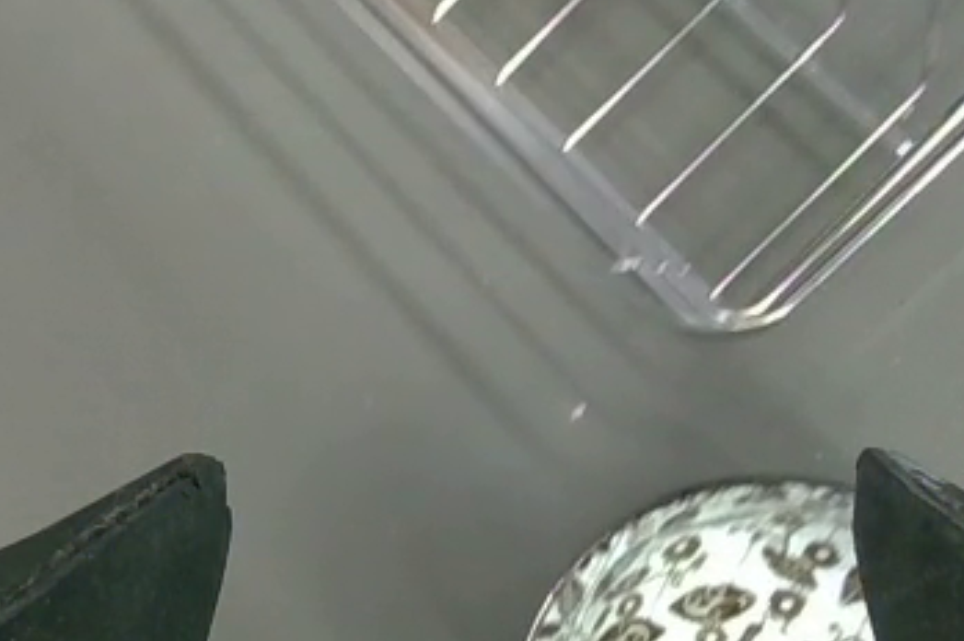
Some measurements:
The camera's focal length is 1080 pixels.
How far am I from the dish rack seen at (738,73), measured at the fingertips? Roughly 21.1 cm
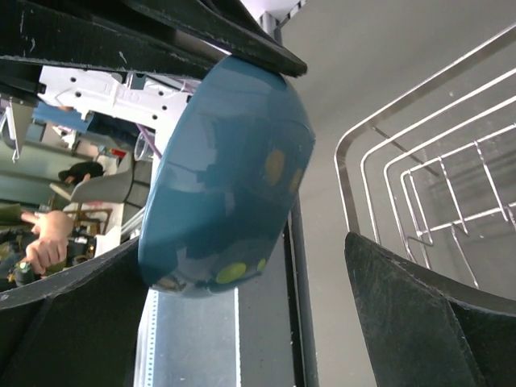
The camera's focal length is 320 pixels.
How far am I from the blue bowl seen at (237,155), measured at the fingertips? Roughly 5.5 cm
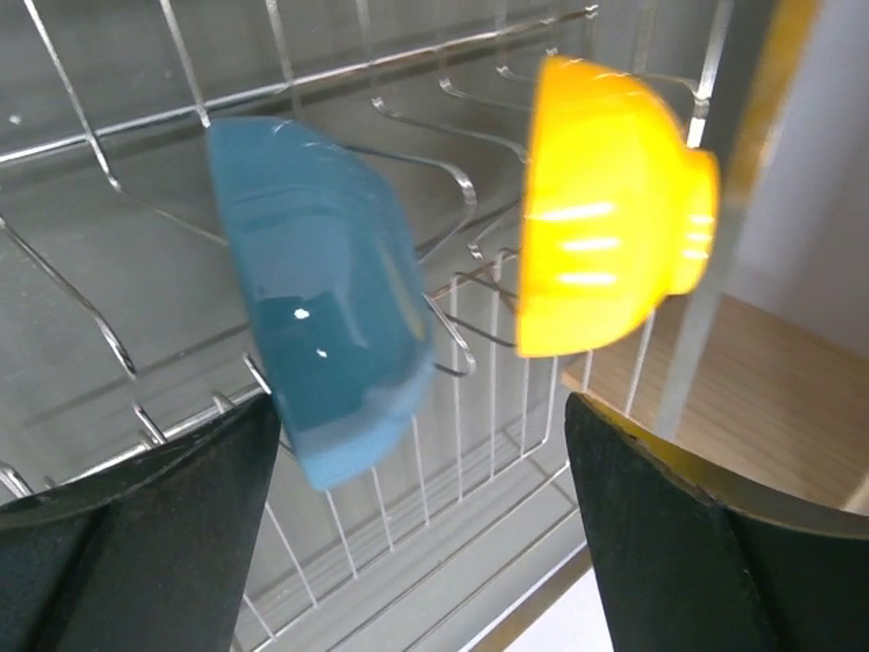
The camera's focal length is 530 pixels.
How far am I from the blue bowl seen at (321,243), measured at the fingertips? Roughly 5.1 cm
